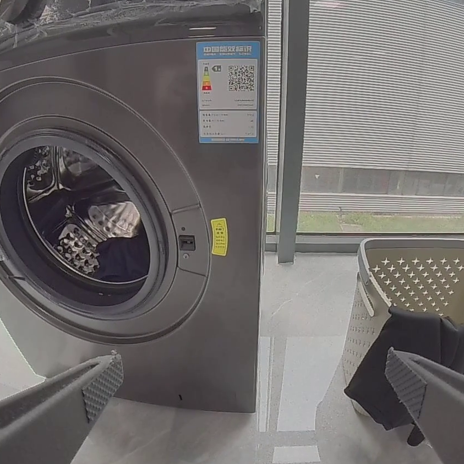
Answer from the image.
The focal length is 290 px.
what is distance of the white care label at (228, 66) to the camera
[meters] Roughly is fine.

0.28 m

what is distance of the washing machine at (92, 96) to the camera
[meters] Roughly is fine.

0.30 m

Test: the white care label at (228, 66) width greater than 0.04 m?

Yes

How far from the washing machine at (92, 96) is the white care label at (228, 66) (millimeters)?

166 mm

